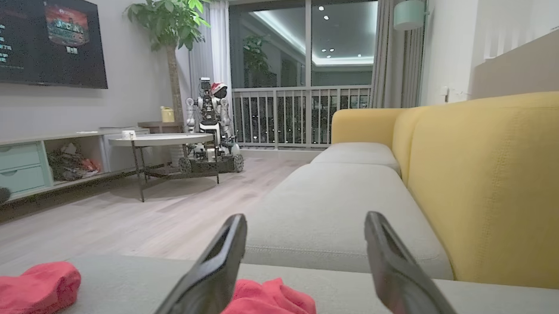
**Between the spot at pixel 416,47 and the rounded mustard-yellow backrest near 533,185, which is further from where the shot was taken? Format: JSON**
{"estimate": "spot at pixel 416,47"}

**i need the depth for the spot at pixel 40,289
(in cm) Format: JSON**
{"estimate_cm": 37.5}

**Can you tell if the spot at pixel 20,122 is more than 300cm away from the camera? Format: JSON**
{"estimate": false}

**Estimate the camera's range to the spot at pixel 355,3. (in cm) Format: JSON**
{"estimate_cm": 391.2}

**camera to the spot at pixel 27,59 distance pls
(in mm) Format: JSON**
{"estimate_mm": 2291}

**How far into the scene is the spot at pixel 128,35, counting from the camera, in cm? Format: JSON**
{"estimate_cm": 329.6}

